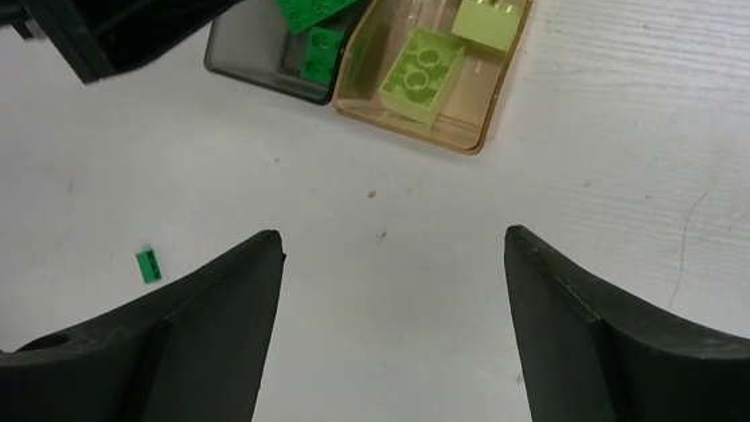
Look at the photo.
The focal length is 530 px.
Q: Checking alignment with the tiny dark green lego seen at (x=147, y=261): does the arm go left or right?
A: left
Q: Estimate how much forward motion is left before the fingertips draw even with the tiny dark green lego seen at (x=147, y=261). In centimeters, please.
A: 11.6
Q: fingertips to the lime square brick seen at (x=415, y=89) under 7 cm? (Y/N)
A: N
